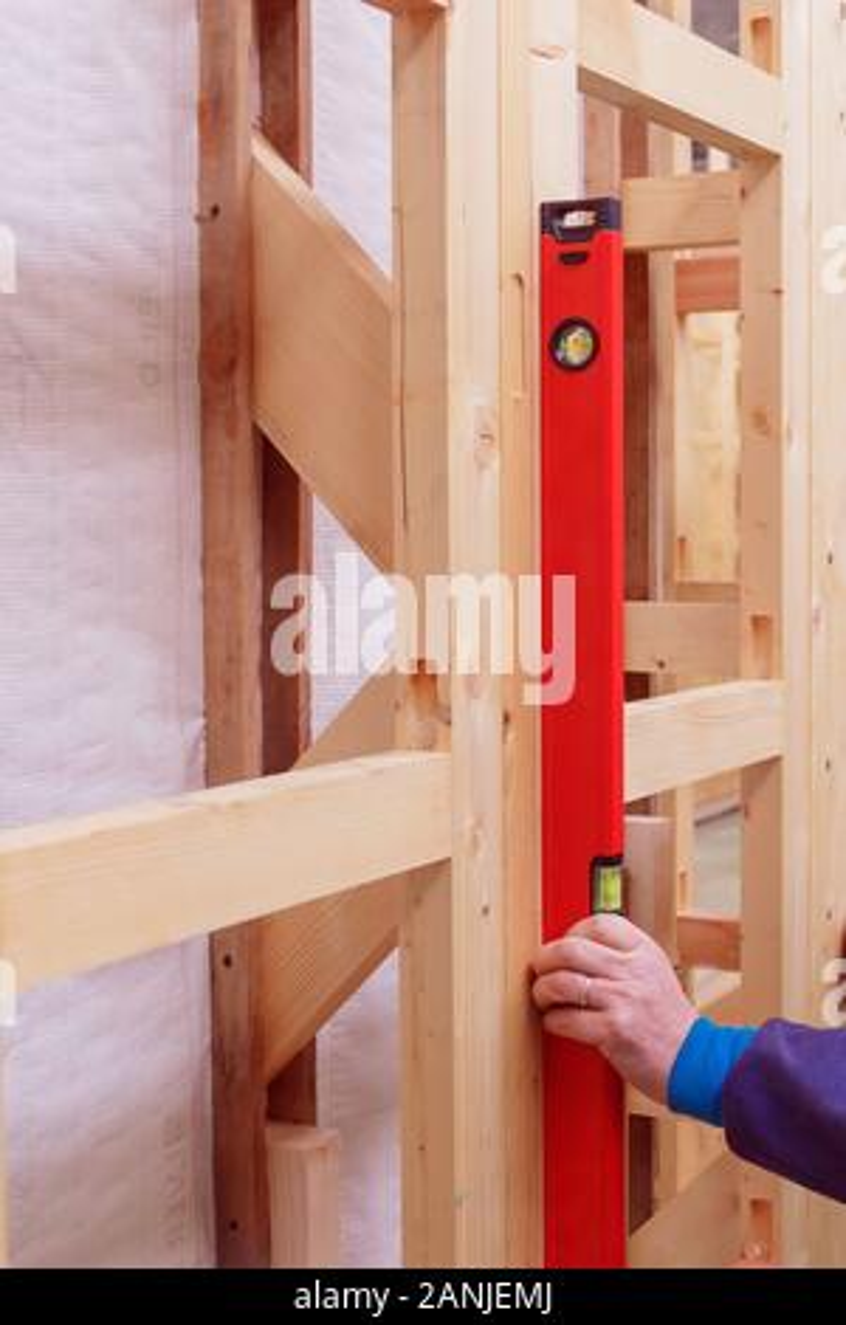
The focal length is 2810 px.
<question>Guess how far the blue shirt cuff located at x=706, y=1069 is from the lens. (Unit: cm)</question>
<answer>190 centimetres</answer>
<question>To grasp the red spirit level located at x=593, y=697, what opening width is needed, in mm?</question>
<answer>53 millimetres</answer>
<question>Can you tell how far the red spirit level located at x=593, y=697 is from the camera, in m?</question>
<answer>1.87 metres</answer>
